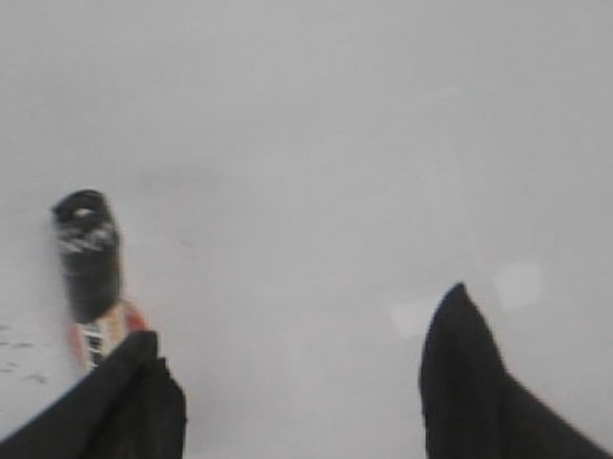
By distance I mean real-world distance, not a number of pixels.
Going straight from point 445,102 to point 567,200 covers 0.075 m.
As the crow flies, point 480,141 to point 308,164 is 0.069 m.
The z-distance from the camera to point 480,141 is 0.299 m.
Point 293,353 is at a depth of 0.329 m.
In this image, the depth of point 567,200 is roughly 0.321 m.
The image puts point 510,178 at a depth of 0.310 m.
